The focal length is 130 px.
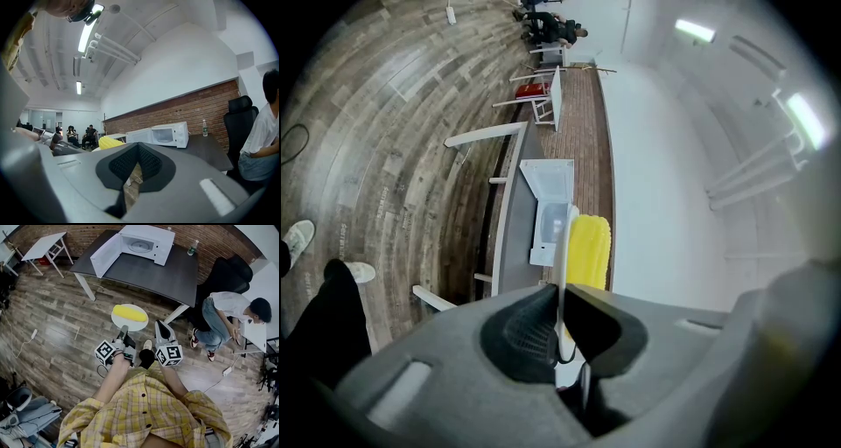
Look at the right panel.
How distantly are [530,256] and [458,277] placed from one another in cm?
85.9

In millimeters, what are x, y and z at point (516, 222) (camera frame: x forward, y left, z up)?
(607, 213, -2)

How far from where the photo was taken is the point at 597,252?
137 mm

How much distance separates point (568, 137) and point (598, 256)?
1.80 meters

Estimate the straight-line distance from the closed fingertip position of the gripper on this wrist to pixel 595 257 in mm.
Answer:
41

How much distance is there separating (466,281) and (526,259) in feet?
2.97

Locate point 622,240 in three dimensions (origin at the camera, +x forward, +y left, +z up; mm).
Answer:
(1150, -571, -165)

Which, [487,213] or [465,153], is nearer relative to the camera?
[465,153]

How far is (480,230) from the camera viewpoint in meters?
1.33

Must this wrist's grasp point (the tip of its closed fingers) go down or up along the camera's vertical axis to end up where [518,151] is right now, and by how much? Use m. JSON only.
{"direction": "up", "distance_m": 0.413}

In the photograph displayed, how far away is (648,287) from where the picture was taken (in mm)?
1052

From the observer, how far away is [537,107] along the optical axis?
1.23m

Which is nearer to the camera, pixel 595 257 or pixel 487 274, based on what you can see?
pixel 595 257

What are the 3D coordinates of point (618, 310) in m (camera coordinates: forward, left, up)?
(0.062, -0.032, -0.050)

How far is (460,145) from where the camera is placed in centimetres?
90.5

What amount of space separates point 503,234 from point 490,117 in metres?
1.53

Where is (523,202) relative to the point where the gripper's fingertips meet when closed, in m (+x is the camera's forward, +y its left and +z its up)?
(0.561, 0.207, 0.157)

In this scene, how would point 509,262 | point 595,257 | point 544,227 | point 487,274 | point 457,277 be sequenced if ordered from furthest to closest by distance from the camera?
point 487,274 > point 457,277 > point 544,227 > point 509,262 > point 595,257

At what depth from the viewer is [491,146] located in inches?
52.20

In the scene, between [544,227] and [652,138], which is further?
[652,138]

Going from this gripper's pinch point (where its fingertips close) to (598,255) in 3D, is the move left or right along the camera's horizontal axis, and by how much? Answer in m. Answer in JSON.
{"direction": "right", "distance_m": 0.033}

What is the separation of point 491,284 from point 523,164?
1.33m

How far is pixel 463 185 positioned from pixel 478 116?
2.486 feet

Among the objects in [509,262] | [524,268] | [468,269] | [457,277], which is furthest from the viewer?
[468,269]

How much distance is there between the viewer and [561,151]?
59.28 inches

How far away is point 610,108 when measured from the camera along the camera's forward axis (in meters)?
1.45

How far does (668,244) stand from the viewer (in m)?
1.10
